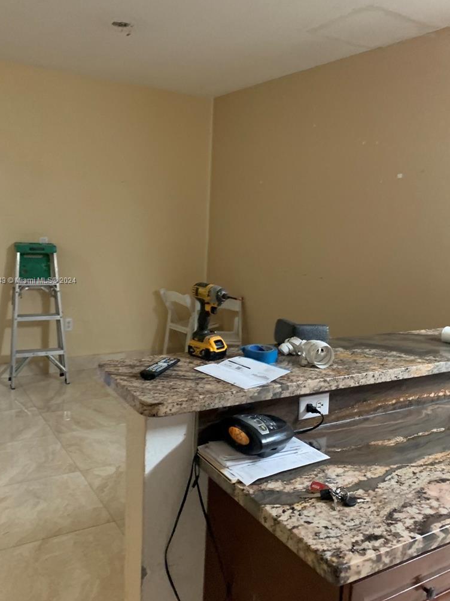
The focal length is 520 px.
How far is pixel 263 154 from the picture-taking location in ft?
13.6

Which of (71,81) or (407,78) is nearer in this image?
(407,78)

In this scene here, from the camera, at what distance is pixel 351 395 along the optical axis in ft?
5.07

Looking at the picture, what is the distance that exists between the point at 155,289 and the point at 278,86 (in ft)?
6.77

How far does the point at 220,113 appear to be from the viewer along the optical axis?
471 cm

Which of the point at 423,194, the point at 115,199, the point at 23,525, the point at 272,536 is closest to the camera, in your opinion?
the point at 272,536

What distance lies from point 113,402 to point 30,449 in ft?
2.84

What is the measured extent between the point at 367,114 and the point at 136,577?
286 cm

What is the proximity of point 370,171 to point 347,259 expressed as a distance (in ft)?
1.88

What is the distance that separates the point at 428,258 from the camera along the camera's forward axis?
9.52ft

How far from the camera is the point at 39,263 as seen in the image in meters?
4.18

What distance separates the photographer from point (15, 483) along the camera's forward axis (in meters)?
2.71

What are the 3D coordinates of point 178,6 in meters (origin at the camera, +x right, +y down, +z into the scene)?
(-0.24, -1.51, 2.64)

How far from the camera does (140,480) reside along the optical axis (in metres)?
1.27

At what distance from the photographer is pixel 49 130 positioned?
13.7 ft

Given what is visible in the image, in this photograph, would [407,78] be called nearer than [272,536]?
No

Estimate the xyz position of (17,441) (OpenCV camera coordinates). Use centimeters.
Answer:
(-123, 84, 318)

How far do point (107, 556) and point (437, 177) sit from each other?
2.46 m

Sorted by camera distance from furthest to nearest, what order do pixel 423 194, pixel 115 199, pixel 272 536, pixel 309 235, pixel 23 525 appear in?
pixel 115 199, pixel 309 235, pixel 423 194, pixel 23 525, pixel 272 536

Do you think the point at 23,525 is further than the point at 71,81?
No

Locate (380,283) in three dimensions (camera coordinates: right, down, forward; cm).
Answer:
(96, -11, 321)

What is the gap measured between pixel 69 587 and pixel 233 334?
2.62 meters

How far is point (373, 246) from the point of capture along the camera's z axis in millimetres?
3231
